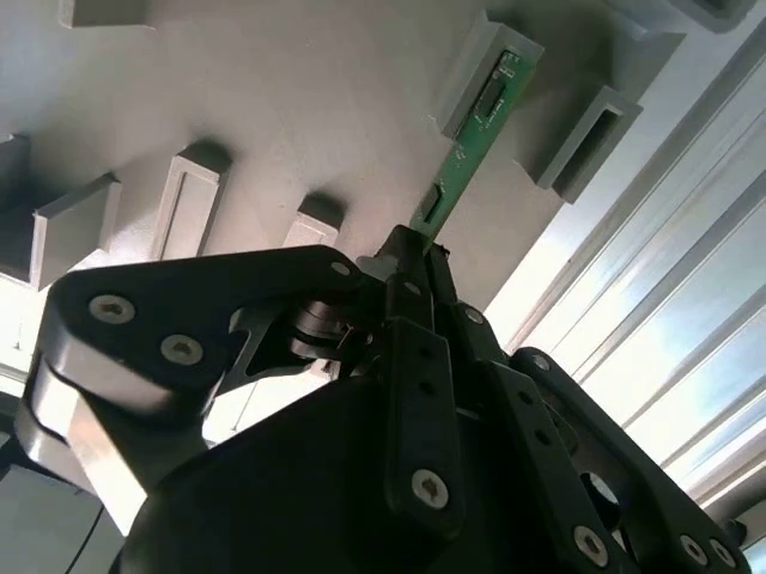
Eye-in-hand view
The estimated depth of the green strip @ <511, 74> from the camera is 0.139 m.
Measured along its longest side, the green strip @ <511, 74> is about 0.061 m.
